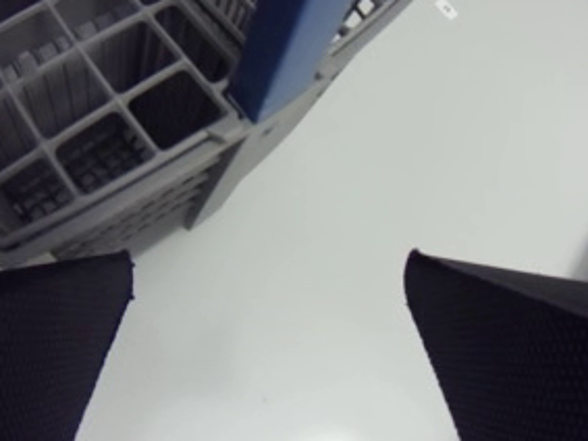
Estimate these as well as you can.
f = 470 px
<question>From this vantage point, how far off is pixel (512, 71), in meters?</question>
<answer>That's 0.326 m.</answer>
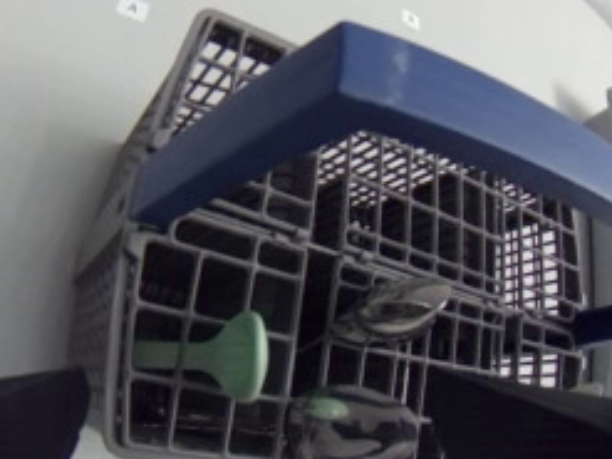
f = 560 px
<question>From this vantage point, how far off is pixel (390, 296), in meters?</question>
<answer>That's 0.158 m.</answer>
